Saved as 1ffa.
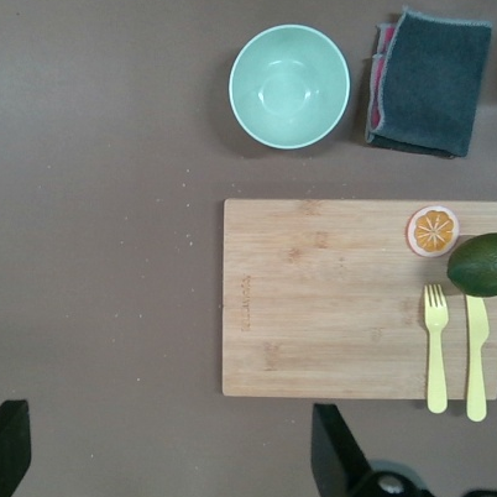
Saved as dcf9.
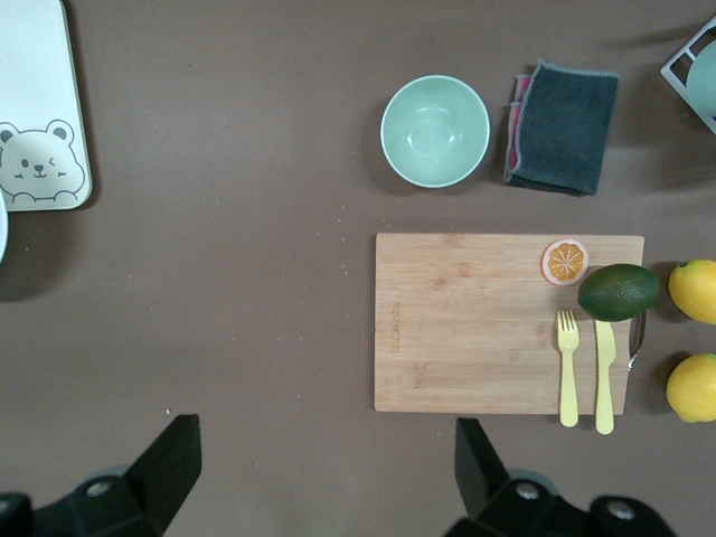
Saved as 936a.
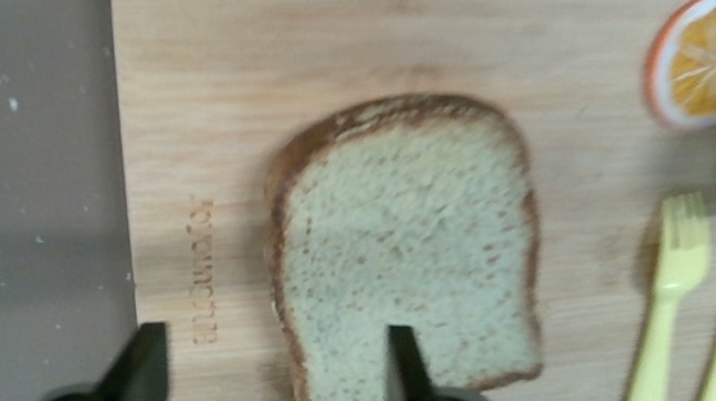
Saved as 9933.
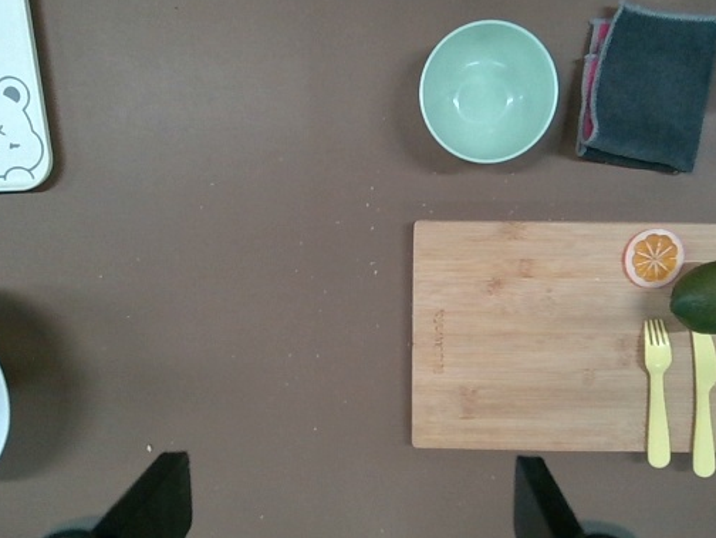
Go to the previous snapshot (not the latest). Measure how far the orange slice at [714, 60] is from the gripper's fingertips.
Approx. 20.8cm.

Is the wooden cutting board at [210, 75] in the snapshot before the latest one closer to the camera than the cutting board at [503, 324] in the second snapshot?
Yes.

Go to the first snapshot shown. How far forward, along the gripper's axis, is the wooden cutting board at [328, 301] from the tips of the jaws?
Approx. 38.3cm.

